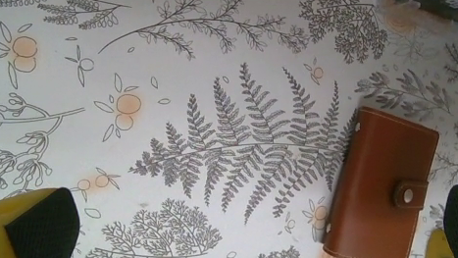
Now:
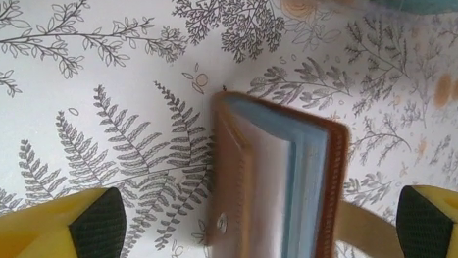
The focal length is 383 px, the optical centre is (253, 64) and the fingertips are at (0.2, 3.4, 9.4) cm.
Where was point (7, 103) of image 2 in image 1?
[186, 64]
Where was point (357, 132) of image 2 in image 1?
out of view
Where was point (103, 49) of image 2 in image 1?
[249, 35]
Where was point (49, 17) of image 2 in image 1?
[218, 7]
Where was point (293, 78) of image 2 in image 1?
[395, 86]
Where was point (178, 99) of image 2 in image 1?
[300, 85]
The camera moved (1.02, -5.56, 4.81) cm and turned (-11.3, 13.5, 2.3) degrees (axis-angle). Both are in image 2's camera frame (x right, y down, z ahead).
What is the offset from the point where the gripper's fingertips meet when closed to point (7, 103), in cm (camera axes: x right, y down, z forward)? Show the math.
Same point in image 1: (186, 64)
Lens distortion: small
Corrected for the turn = (186, 64) rotated by (11.3, -13.5, -2.3) degrees = (83, -11)
Parallax in y = -11 − 103 = -114 px
Pixels from centre = -11 − 64 = -75 px
Depth = (focal length × move down − pixels from centre × move ahead) / parallax = (383 × (-5.56) − (-75) × 4.81) / (-114) = (-2129.48 − (-360.75)) / (-114) = -1768.73 / (-114) = 15.5 cm
Right of the camera = (x − centre x) × depth / focal length = (7 − 253) × 15.5 / 383 = -10.0 cm
Down from the camera = (y − centre y) × depth / focal length = (103 − 64) × 15.5 / 383 = 1.6 cm
Offset = (right, down, depth) − fingertips = (-10.0, 1.6, 15.5) − (0.2, 3.4, 9.4) = (-10.2, -1.8, 6.1) cm
Would the fingertips close on that exact spot? no
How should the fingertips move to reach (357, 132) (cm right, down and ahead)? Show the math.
Same point in image 1: out of view, so can't triangulate
Depth by eye ≈ 32.6 cm
Right of the camera = (x − centre x) × depth / focal length = (357 − 253) × 32.6 / 383 = 8.9 cm
Down from the camera = (y − centre y) × depth / focal length = (132 − 64) × 32.6 / 383 = 5.8 cm
Offset = (right, down, depth) − fingertips = (8.9, 5.8, 32.6) − (0.2, 3.4, 9.4) = (8.7, 2.4, 23.2) cm
Would the fingertips close on that exact spot? no
